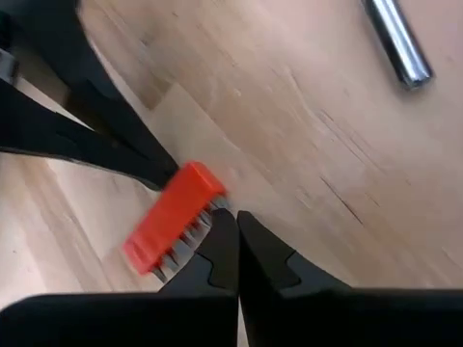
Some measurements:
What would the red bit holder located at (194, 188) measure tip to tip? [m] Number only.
0.050
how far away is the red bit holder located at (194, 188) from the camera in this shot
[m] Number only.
0.117
